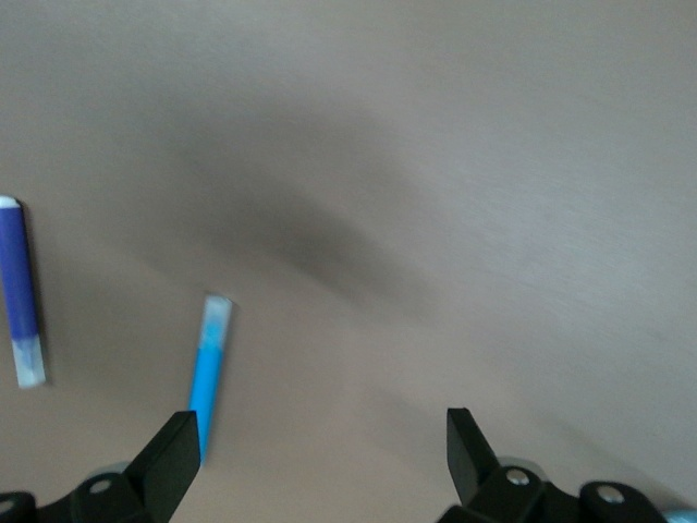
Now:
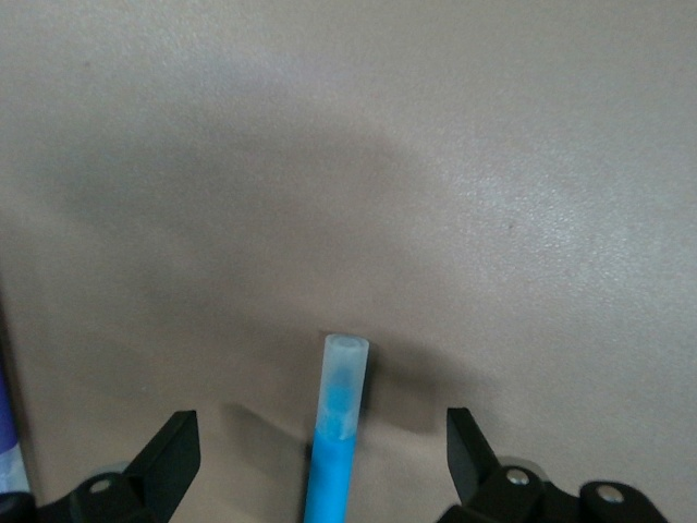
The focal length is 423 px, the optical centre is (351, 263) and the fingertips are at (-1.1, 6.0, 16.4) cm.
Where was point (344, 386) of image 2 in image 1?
[212, 323]
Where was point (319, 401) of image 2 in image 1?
[202, 330]
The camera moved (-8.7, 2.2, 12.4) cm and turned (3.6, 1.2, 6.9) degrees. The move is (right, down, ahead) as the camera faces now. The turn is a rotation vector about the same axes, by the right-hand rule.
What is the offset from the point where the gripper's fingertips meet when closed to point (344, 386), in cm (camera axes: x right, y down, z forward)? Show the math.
Match in image 1: (212, 323)
Lens distortion: small
Without the rotation = (212, 323) rotated by (-3.6, -1.2, -6.9) degrees = (210, 368)
Disparity in x = 210 - 344 = -134 px
Pixels from centre = 210 - 351 = -141 px
Depth = (focal length × move right - pixels from centre × move ahead) / disparity = (423 × (-8.7) - (-141) × 12.4) / (-134) = (-3680.1 - (-1748.4)) / (-134) = -1931.7 / (-134) = 14.4 cm
Right of the camera = (x - centre x) × depth / focal length = (344 - 351) × 14.4 / 423 = -0.2 cm
Down from the camera = (y - centre y) × depth / focal length = (386 - 263) × 14.4 / 423 = 4.2 cm
From the fingertips = (right, down, depth) - fingertips = (-0.2, 4.2, 14.4) - (-1.1, 6.0, 16.4) = (0.9, -1.8, -2.0) cm
Between the fingers? no
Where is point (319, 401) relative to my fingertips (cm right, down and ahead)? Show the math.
Match in image 1: (202, 330)
Lens distortion: small
Without the rotation = (202, 330) rotated by (-3.6, -1.2, -6.9) degrees = (201, 377)
Disparity in x = 201 - 319 = -118 px
Pixels from centre = 201 - 351 = -150 px
Depth = (focal length × move right - pixels from centre × move ahead) / disparity = (423 × (-8.7) - (-150) × 12.4) / (-118) = (-3680.1 - (-1860)) / (-118) = -1820.1 / (-118) = 15.4 cm
Right of the camera = (x - centre x) × depth / focal length = (319 - 351) × 15.4 / 423 = -1.2 cm
Down from the camera = (y - centre y) × depth / focal length = (401 - 263) × 15.4 / 423 = 5.0 cm
From the fingertips = (right, down, depth) - fingertips = (-1.2, 5.0, 15.4) - (-1.1, 6.0, 16.4) = (-0.1, -1.0, -1.0) cm
Between the fingers? maybe
